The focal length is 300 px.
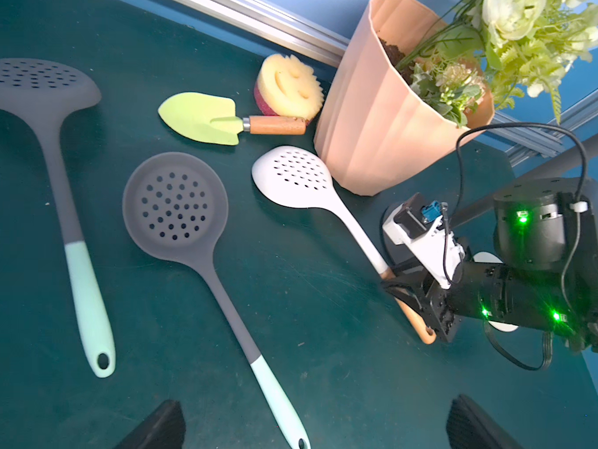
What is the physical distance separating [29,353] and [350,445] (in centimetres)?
31.1

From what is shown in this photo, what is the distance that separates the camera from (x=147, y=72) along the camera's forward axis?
15.33 inches

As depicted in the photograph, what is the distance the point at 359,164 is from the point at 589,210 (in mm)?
236

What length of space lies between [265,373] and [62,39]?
0.414 m

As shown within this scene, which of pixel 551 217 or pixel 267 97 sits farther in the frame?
pixel 267 97

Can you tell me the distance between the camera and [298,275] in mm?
369

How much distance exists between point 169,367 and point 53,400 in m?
0.084

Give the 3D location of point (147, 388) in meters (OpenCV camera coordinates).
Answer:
(-0.133, 0.136, 0.267)

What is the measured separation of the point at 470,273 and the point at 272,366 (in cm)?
22.9

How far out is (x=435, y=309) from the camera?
31.1 centimetres

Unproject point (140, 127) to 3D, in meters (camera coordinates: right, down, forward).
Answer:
(-0.181, -0.103, 0.358)

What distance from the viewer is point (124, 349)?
0.272m

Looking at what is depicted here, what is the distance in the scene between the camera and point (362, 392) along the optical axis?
347 millimetres

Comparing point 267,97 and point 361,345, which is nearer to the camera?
point 361,345

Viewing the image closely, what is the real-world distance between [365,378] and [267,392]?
12.8cm

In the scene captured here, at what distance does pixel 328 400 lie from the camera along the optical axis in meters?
0.328

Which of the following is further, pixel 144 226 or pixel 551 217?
pixel 144 226

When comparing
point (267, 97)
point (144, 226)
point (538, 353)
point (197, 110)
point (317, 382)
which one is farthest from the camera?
point (538, 353)

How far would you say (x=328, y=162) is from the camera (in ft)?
1.413

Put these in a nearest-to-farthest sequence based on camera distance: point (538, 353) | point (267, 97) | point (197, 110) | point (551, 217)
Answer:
point (551, 217)
point (197, 110)
point (267, 97)
point (538, 353)

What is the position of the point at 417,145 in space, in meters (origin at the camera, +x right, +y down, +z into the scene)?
(0.136, -0.084, 0.336)

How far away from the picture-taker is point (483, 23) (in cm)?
28.2

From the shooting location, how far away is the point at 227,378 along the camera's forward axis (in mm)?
296
